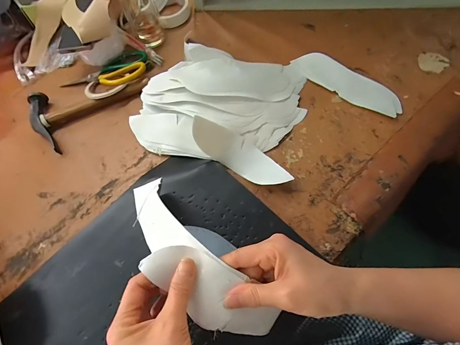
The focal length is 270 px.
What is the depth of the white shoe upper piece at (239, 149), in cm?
43.8
